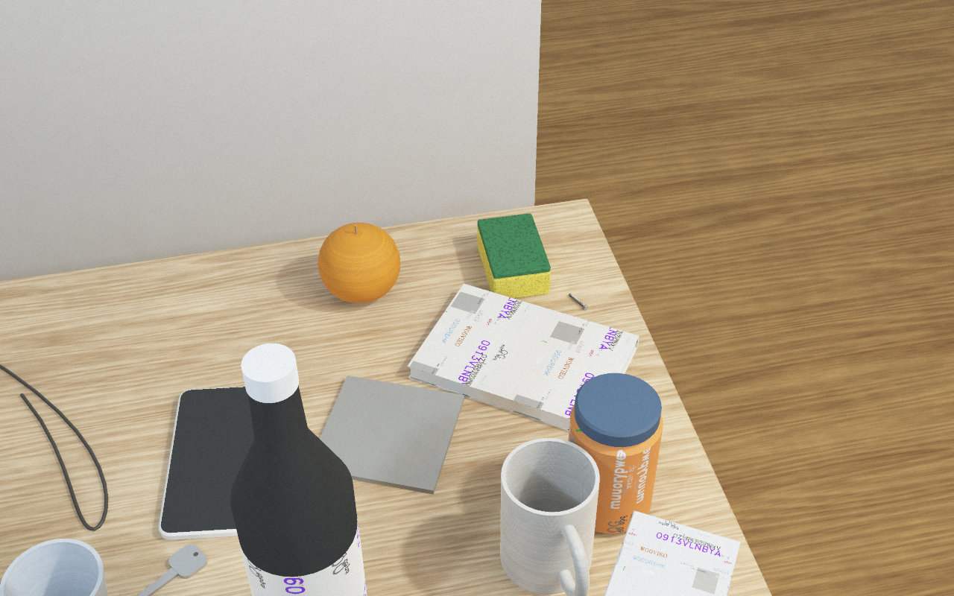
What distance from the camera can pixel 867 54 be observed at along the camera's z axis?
2.636 meters

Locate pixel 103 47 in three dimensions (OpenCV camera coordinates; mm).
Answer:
(-407, -273, 1284)

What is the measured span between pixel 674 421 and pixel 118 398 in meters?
0.488

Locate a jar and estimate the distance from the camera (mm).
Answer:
(619,444), 857 mm

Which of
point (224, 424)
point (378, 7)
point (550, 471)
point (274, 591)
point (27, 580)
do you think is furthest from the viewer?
point (378, 7)

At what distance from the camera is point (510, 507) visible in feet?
2.771

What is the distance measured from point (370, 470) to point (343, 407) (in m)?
0.076

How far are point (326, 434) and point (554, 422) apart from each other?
0.195 metres

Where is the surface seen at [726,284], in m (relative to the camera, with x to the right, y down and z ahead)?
(0.439, -0.023, 2.077)

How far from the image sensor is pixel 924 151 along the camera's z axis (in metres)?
2.365

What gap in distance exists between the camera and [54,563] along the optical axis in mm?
833

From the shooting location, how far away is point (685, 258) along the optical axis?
2130mm

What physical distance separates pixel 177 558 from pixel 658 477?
390 millimetres

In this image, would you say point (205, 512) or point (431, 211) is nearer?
point (205, 512)

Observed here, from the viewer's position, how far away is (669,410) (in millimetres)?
1028

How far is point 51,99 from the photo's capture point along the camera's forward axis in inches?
51.67

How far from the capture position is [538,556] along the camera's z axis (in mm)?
861

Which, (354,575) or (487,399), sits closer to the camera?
(354,575)

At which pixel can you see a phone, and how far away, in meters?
(205, 463), 0.977 meters
